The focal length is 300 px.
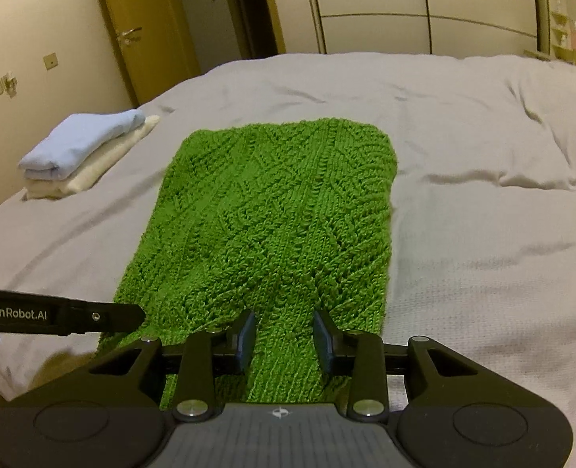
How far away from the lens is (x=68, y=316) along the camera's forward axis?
120 millimetres

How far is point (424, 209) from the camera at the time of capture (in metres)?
0.25

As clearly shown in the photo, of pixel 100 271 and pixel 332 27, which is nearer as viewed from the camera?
pixel 100 271

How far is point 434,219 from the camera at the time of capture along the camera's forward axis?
23.7 centimetres

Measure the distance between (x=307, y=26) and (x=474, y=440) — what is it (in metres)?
1.92

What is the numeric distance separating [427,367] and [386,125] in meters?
0.42

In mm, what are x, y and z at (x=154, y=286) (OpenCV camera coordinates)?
(-91, 34, 183)

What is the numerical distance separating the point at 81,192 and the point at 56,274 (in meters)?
0.23

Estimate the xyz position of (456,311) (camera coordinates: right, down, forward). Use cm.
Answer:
(10.2, 4.4, 15.1)

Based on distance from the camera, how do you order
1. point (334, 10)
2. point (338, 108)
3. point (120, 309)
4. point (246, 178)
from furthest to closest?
point (334, 10)
point (338, 108)
point (246, 178)
point (120, 309)

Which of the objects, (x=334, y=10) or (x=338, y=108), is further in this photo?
(x=334, y=10)

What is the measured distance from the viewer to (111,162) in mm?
506

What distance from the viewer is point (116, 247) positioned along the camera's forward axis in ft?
0.88

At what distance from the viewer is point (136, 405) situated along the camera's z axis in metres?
0.05

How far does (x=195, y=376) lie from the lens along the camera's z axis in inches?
2.57

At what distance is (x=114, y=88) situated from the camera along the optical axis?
4.656ft

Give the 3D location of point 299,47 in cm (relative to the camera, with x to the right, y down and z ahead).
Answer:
(7.3, -115.0, 154.1)

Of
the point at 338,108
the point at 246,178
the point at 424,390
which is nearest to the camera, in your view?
the point at 424,390

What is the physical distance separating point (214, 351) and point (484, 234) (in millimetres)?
228

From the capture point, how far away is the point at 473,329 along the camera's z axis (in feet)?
0.45

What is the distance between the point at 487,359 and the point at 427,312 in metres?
0.05

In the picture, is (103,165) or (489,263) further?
(103,165)

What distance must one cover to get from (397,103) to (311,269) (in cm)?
45.1
